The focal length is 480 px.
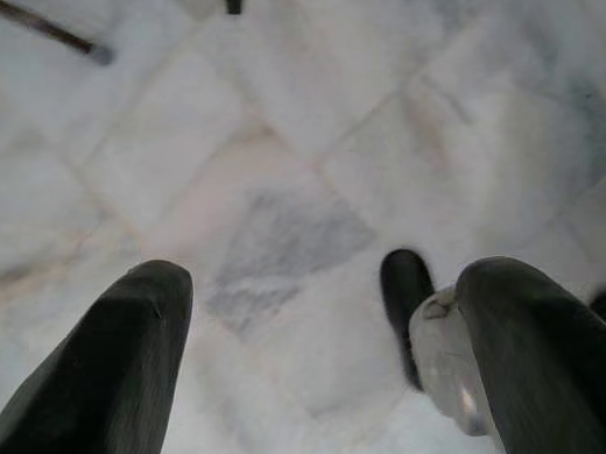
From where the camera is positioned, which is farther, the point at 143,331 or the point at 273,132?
the point at 273,132

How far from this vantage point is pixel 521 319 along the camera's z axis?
0.076m

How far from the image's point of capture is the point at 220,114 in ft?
2.238

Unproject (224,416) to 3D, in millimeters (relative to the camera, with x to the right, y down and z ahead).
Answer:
(-110, 264, 649)

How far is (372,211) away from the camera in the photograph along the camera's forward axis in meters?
0.659

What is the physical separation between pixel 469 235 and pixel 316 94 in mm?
288

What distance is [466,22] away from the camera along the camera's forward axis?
67.2 cm

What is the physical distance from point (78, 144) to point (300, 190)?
34.1 cm

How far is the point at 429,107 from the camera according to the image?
2.183ft

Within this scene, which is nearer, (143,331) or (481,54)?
(143,331)

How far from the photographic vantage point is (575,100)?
655 millimetres

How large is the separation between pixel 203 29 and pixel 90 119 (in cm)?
21.5

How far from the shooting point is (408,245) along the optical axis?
0.652 m

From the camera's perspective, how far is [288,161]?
0.671 meters

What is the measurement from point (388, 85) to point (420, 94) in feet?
0.149

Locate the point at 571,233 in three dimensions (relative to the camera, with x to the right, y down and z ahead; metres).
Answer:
(0.362, 0.009, 0.642)

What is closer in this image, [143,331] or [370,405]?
[143,331]

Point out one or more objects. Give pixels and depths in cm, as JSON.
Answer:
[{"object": "white marble floor", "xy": [302, 118], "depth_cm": 67.5}, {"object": "grey-veined tile", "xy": [284, 245], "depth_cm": 66.3}]
